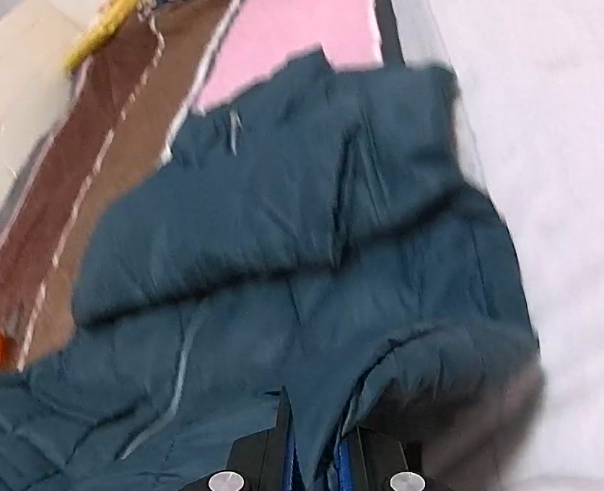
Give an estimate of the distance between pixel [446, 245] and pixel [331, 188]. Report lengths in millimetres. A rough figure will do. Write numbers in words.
Ninety-nine millimetres.
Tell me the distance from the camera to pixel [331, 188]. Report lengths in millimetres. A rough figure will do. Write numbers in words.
Three hundred forty-one millimetres.
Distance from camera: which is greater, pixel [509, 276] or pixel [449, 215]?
Pixel [449, 215].
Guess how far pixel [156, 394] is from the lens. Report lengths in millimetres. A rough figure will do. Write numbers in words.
Three hundred fifty-five millimetres.
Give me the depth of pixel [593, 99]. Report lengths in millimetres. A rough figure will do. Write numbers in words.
Two hundred ninety-four millimetres.
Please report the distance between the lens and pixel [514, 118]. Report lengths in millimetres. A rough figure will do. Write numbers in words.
Three hundred thirty-five millimetres.
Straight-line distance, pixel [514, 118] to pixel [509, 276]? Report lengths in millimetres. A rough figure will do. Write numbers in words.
One hundred sixty millimetres.
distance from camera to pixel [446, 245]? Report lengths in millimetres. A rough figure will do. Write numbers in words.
Three hundred millimetres.
